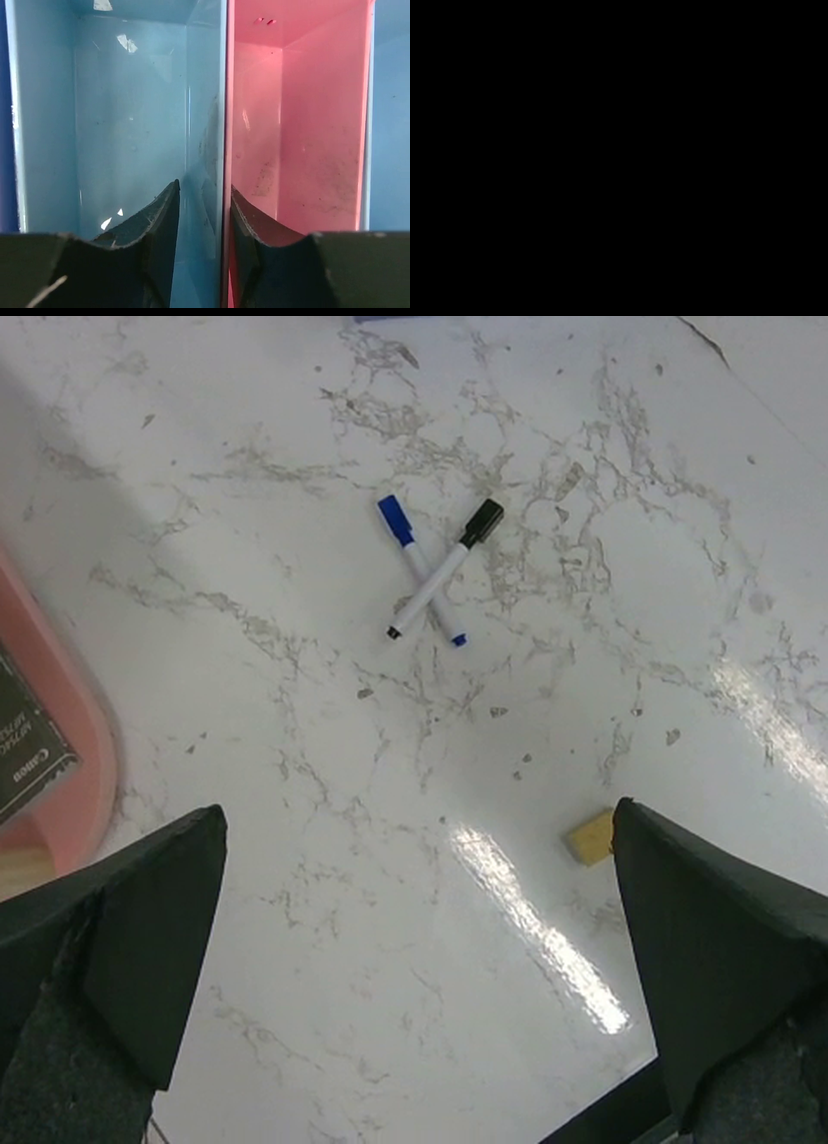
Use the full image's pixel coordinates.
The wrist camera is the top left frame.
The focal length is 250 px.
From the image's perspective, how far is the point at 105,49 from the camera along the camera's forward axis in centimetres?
17.0

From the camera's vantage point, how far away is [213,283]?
0.114 metres

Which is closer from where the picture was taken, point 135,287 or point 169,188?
point 135,287

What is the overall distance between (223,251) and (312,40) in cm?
15.8

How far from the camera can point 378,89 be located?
214mm

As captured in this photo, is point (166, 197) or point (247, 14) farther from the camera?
point (247, 14)

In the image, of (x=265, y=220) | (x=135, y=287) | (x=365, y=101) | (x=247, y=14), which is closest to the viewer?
(x=135, y=287)

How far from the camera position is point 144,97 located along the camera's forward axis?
175 millimetres

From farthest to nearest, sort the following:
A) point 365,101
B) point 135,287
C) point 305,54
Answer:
1. point 305,54
2. point 365,101
3. point 135,287

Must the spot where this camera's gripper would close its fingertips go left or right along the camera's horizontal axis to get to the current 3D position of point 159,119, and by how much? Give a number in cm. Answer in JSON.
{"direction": "left", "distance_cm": 2.9}

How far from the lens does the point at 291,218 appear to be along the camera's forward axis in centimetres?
18.6

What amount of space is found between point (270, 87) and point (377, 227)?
159mm

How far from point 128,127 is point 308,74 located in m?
0.136

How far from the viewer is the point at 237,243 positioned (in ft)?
0.292

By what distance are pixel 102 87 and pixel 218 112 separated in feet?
0.311

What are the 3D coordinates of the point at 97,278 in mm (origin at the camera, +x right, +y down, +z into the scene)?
(-19, 22, 45)

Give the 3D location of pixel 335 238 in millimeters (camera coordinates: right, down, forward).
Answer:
(18, 11, 34)

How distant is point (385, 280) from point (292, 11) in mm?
166

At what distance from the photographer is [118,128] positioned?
17.2 cm

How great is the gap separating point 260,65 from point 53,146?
159 mm

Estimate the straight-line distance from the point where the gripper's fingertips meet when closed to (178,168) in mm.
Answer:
37

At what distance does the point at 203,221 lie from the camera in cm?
13.9

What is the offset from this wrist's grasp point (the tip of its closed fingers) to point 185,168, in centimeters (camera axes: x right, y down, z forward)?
(-1.1, -1.1, 3.2)

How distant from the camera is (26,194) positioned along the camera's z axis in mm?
114

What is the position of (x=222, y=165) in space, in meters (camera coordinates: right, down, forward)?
(0.009, 0.005, 0.116)

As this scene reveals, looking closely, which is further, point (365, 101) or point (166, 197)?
point (365, 101)

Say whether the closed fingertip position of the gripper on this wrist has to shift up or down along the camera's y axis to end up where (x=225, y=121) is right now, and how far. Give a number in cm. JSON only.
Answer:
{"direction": "up", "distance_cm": 3.6}
